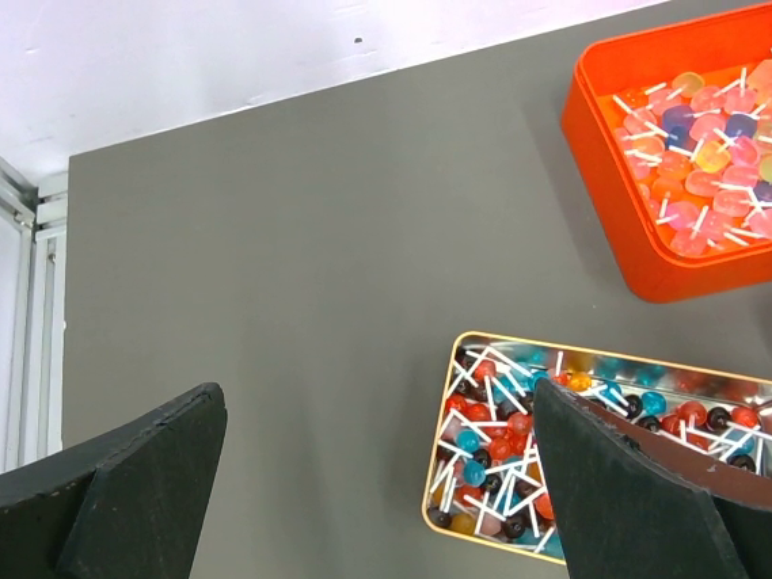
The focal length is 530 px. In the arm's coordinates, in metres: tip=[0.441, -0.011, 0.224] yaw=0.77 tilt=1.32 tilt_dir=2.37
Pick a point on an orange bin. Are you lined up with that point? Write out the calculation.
Orange bin: pixel (642, 60)
Spot straight below the gripper: (421, 497)
Gap right in the image ≈ 0.181 m
Gap up in the image ≈ 0.308 m
Image right, in the arm's axes = (cos(yaw), sin(yaw)) = (cos(0.77), sin(0.77)) = (0.718, 0.696)
Image up, in the arm's axes = (-sin(yaw), cos(yaw)) = (-0.696, 0.718)
Move = gap right · image right + gap up · image up = 0.181 · (0.718, 0.696) + 0.308 · (-0.696, 0.718) = (-0.084, 0.347) m
Goal = tip + move = (0.441, -0.011) + (-0.084, 0.347) = (0.357, 0.336) m
Distance to move = √((-0.084)² + 0.347²) = 0.357 m
Lined up (within 0.02 m)? 0.357 ≥ 0.02, so no
